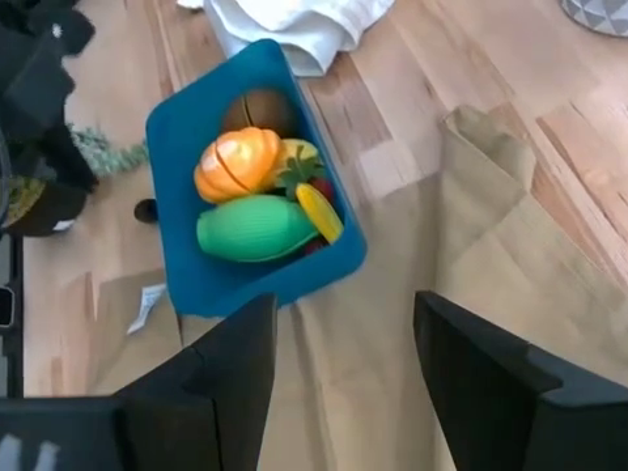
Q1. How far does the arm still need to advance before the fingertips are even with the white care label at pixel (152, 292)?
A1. 227 mm.

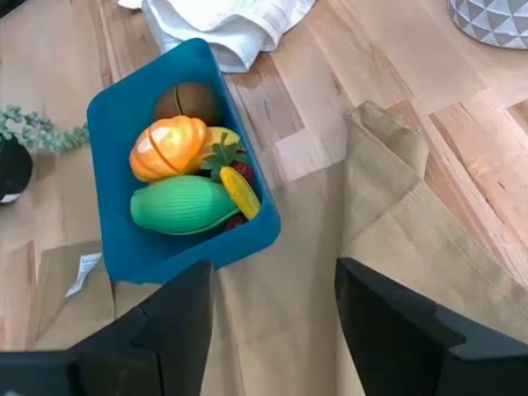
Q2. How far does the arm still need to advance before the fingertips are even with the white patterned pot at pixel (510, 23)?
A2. 194 mm.

